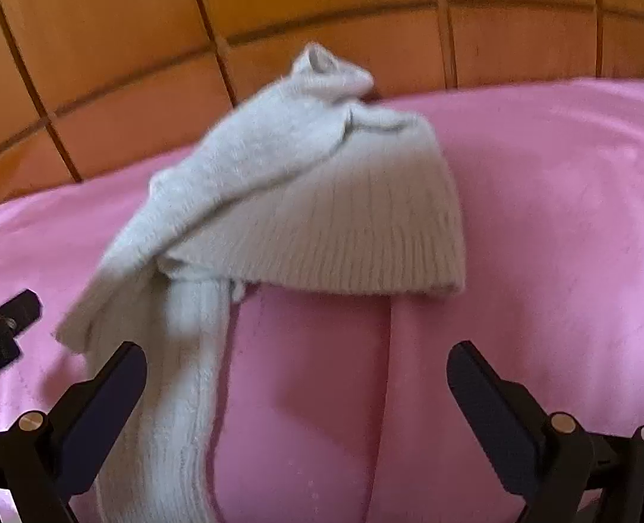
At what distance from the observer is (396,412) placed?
0.607 ft

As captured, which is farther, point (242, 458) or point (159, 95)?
point (159, 95)

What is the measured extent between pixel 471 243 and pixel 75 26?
68.6 cm

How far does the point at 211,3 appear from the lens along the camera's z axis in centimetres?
46.4

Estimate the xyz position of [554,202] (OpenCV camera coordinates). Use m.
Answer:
(0.210, -0.050, 0.284)

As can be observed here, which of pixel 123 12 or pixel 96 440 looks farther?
pixel 123 12

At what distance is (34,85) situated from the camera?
491mm

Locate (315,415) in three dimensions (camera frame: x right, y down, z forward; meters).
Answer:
(-0.003, 0.086, 0.195)

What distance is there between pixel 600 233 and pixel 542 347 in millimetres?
131

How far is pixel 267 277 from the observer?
255mm

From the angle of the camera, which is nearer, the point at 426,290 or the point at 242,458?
the point at 242,458

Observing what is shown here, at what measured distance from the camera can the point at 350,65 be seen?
560 mm

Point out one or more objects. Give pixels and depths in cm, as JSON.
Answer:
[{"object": "sleeve", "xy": [169, 416], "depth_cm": 19.9}]

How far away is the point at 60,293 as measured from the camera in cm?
34.5

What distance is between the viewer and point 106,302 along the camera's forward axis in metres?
0.206

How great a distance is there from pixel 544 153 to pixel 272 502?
41.4 centimetres

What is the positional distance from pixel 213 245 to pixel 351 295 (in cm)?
10.7

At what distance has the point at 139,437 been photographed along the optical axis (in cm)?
19.2
